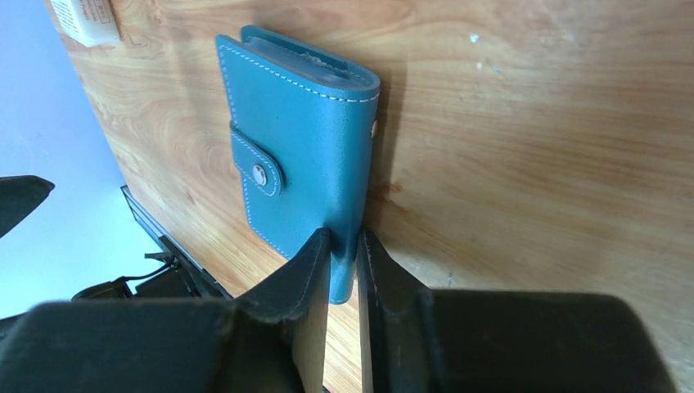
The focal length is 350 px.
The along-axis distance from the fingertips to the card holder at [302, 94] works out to 1.4 centimetres.
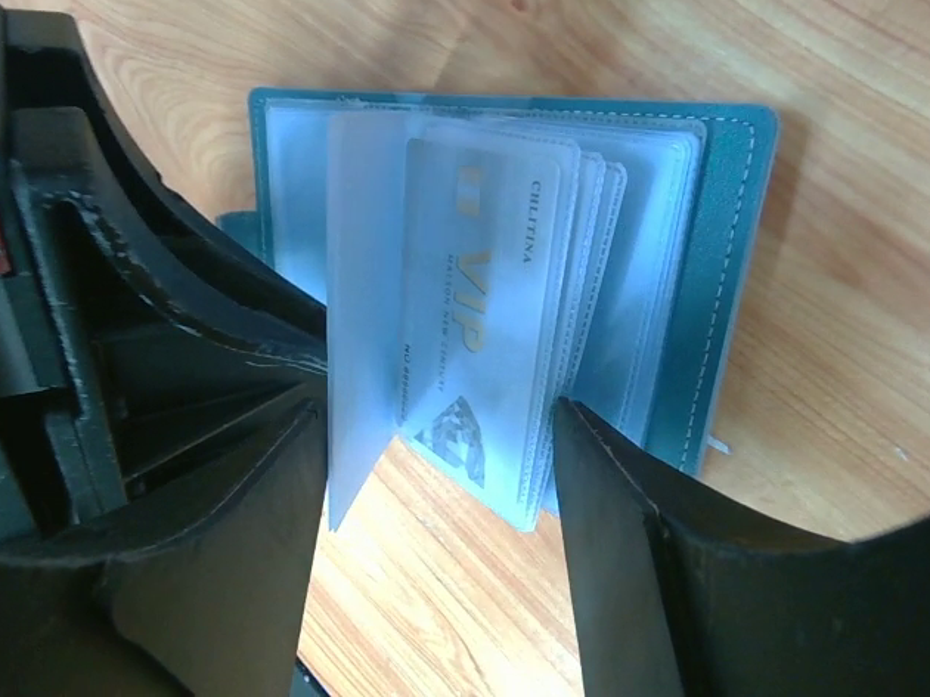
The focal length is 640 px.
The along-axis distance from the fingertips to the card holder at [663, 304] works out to 1.9 centimetres.
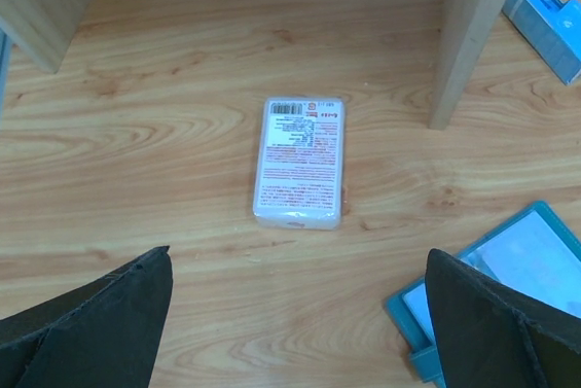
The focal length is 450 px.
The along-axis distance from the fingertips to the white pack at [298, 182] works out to 15.9 centimetres.
